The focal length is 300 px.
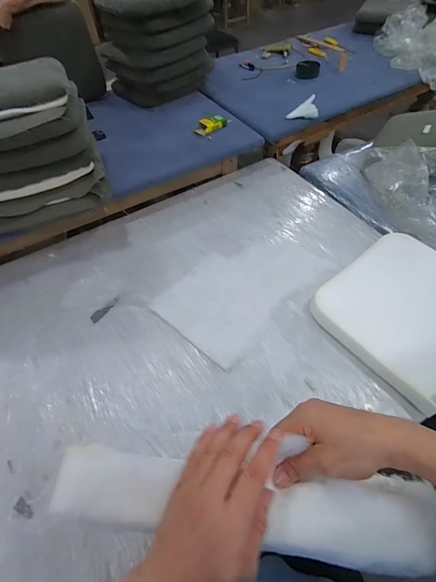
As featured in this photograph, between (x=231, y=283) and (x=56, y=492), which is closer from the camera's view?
(x=56, y=492)

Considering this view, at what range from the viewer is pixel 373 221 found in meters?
1.169

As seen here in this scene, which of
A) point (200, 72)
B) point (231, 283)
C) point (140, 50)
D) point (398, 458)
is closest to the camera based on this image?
point (398, 458)

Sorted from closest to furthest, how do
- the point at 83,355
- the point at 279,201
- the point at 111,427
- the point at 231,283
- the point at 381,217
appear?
1. the point at 111,427
2. the point at 83,355
3. the point at 231,283
4. the point at 381,217
5. the point at 279,201

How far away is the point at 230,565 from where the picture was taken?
237 millimetres

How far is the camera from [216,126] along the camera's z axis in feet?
4.595

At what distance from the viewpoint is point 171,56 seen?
56.90 inches

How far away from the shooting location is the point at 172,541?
0.828 feet

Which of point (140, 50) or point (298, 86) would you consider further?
point (298, 86)

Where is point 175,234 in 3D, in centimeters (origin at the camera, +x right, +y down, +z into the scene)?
(-17.1, -23.0, 120.9)

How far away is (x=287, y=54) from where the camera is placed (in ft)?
6.257

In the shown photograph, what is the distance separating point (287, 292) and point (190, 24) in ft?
4.438

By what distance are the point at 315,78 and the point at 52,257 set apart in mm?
1700

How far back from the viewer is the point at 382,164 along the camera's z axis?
1258 millimetres

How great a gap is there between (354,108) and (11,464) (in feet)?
6.689

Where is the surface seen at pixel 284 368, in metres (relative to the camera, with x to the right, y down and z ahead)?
(0.191, 0.223, 0.862)

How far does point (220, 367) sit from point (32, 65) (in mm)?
1169

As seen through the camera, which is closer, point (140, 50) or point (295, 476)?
point (295, 476)

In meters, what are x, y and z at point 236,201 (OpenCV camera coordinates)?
(0.081, -0.390, 1.304)

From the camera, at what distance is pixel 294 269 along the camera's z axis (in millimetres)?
1062

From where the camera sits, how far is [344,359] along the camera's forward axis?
2.799 feet

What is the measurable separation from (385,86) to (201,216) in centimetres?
146.4

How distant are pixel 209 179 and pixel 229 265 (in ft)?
1.882
